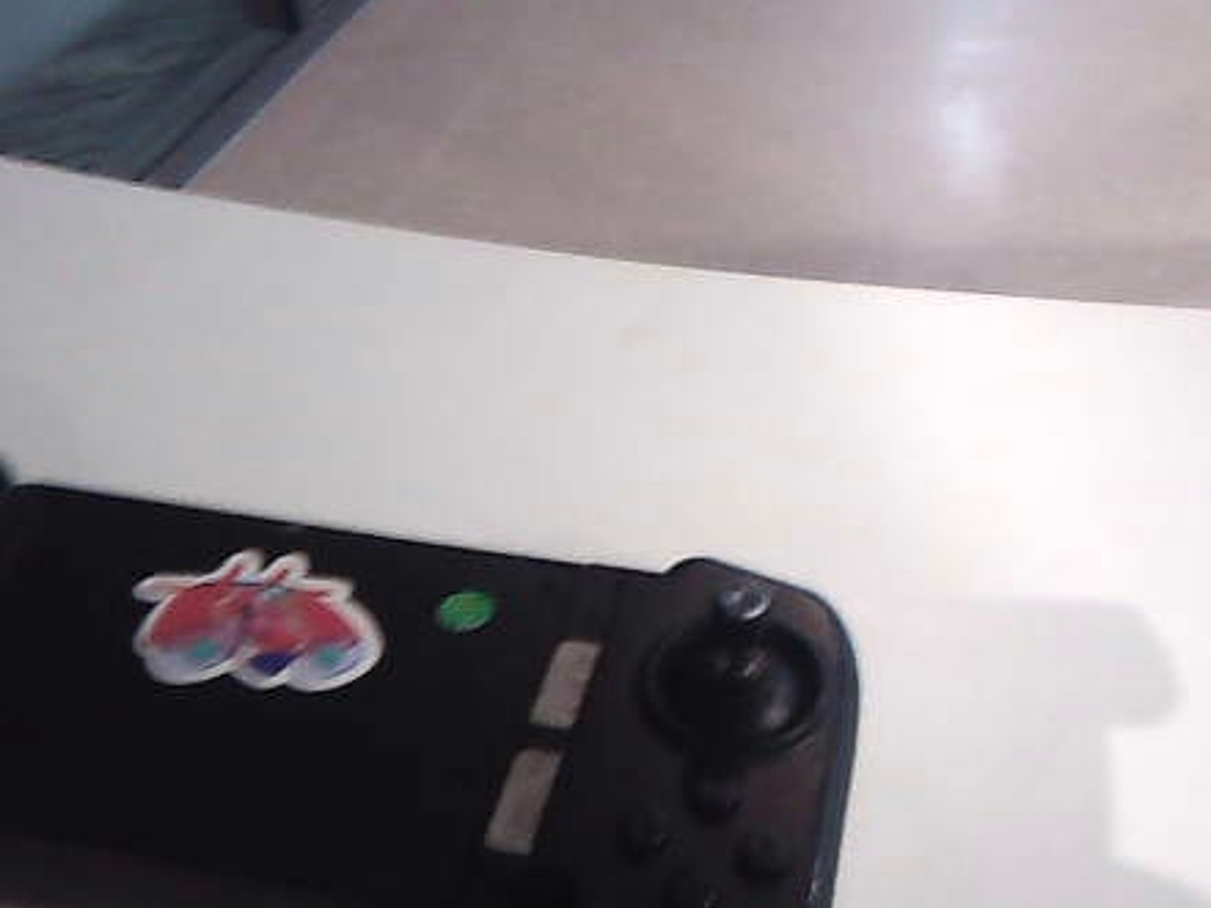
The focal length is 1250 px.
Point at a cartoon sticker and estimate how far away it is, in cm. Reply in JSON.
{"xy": [276, 623], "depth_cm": 23.0}
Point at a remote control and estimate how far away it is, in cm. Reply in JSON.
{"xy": [571, 774], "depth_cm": 19.5}
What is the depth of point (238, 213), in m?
0.386
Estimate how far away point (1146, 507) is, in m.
0.284
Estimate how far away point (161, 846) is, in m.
0.198
